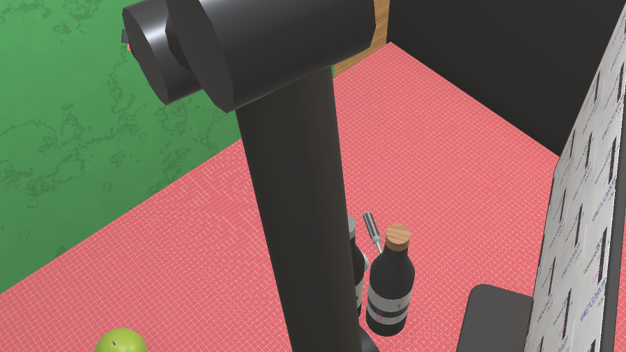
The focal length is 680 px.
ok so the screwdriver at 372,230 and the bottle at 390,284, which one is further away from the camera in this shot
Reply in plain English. The screwdriver is farther.
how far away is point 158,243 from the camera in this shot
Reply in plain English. Depth: 43.7in.
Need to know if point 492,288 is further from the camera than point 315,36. yep
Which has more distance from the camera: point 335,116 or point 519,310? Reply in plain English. point 519,310
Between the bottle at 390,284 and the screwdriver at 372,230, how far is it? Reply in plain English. About 8.6in.
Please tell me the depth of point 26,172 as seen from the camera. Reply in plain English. I'd estimate 47.2in.
